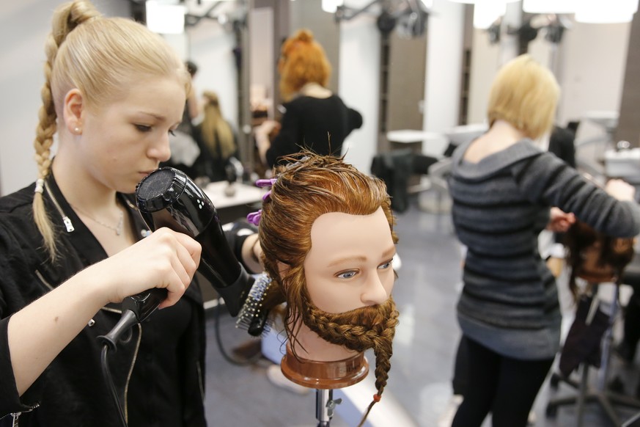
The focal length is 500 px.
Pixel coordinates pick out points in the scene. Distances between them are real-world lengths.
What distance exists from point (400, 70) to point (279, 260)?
5.61 metres

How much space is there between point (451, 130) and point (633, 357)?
321 centimetres

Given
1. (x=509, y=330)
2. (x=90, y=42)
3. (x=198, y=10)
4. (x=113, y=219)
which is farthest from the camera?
(x=198, y=10)

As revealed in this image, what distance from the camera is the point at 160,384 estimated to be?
3.01ft

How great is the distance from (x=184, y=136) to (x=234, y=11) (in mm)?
886

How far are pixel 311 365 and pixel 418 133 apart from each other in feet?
18.7

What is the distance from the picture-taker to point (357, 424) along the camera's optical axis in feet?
2.67

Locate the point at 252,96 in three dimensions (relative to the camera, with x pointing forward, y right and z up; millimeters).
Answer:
(3373, -457, 792)

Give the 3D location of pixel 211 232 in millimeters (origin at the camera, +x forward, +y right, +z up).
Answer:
(621, -135, -24)

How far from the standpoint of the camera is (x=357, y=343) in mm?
668

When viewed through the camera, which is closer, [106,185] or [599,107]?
[106,185]

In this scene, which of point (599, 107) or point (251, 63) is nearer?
point (251, 63)

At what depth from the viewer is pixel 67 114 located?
0.77 meters

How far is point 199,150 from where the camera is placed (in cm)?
296

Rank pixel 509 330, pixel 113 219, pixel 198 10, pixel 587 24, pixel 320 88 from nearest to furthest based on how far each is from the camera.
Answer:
pixel 113 219 → pixel 509 330 → pixel 320 88 → pixel 198 10 → pixel 587 24

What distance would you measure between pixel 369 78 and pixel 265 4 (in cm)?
253

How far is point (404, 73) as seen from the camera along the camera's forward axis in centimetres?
598

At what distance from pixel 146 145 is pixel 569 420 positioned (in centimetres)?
230

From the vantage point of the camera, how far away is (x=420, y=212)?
6.08 m

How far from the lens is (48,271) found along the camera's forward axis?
30.3 inches

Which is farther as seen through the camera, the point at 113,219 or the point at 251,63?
the point at 251,63

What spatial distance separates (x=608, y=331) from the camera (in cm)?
225

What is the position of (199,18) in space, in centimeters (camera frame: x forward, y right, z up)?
(282, -69, 110)
